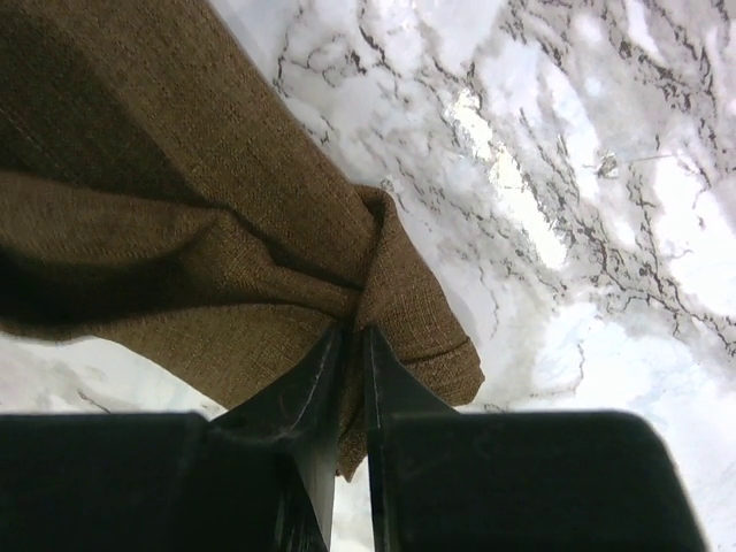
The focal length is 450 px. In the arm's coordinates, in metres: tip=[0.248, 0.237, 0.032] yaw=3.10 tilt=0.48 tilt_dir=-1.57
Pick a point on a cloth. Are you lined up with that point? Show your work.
Cloth: at (179, 227)
Going straight down, the gripper lands at: (352, 338)
Gap right in the image ≈ -0.050 m
Gap up in the image ≈ 0.039 m
Image right, in the arm's axes = (cos(yaw), sin(yaw)) = (cos(3.10), sin(3.10)) = (-0.999, 0.042)
Image up, in the arm's axes = (-sin(yaw), cos(yaw)) = (-0.042, -0.999)
Move = gap right × image right + gap up × image up = -0.050 × (-0.999, 0.042) + 0.039 × (-0.042, -0.999) = (0.048, -0.041) m
Target = tip + move = (0.248, 0.237) + (0.048, -0.041) = (0.296, 0.196) m
Length of the move = √(0.048² + (-0.041)²) = 0.063 m
Lined up (within 0.02 m)? 0.063 ≥ 0.02, so no
